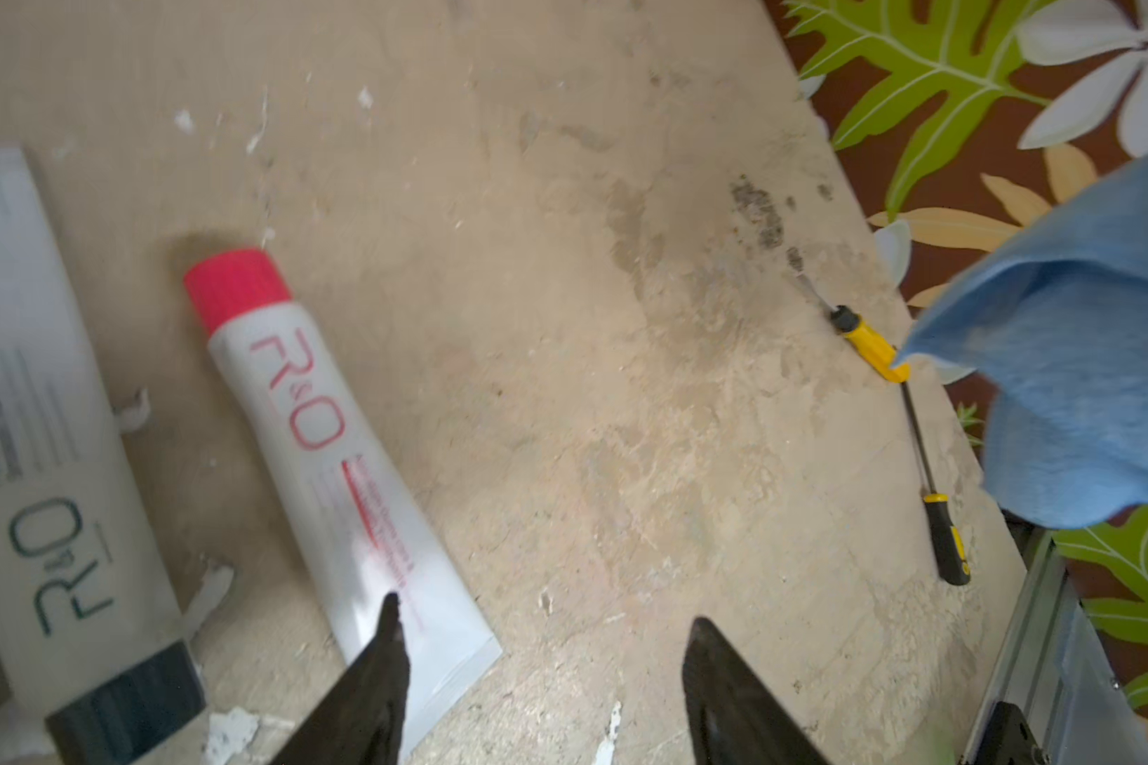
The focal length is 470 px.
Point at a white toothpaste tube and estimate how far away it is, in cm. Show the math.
Pixel: (369, 544)
Endpoints: (200, 263), (452, 704)
Size in the image = sqrt((452 - 200)**2 + (704 - 263)**2) = 508 px
Real size ~ 16.3 cm
Distance = focal length * real size / size in the image = 470 * 16.3 / 508 = 15.1 cm
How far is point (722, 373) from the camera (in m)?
0.290
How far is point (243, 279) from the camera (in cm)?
14.9
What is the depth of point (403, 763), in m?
0.164
